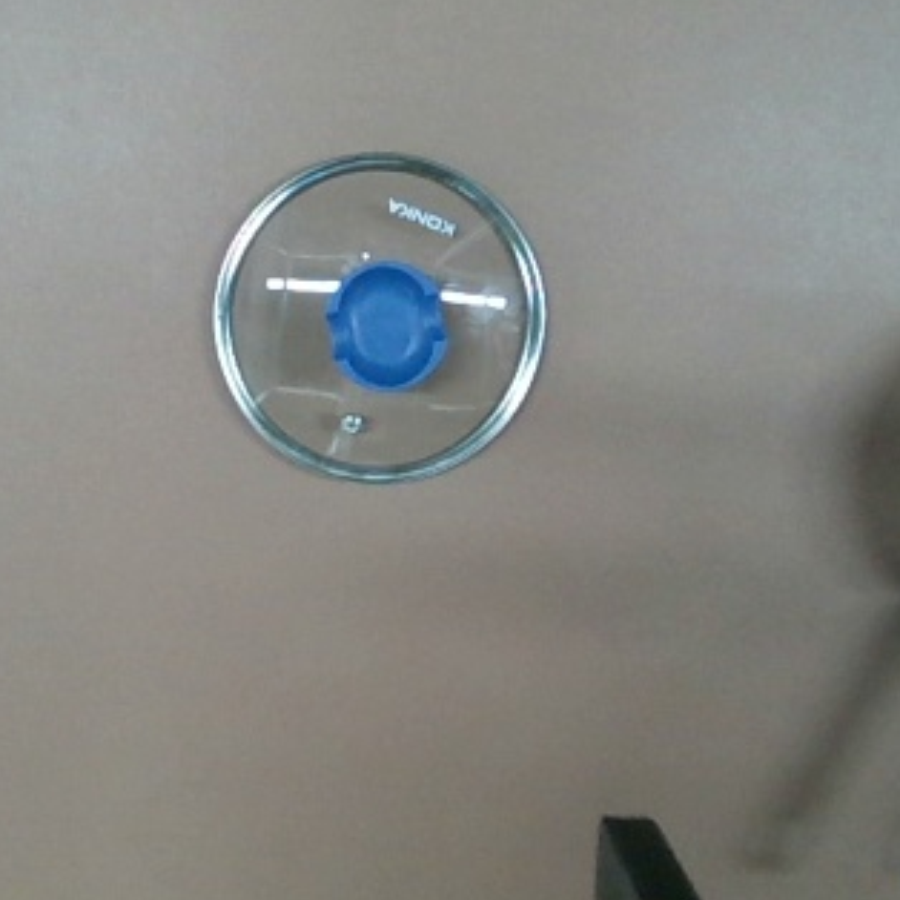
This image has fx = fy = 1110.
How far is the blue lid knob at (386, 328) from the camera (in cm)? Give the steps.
Real size ≈ 6.0 cm
Opposite edges: (377, 262), (395, 386)
Size in the image = √((395 − 377)² + (386 − 262)²) = 125 px
Depth = focal length × real size ÷ size in the image = 1110 × 6.0 ÷ 125 = 53.3 cm
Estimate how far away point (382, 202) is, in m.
0.577
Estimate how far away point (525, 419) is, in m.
0.602
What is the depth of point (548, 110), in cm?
57.2
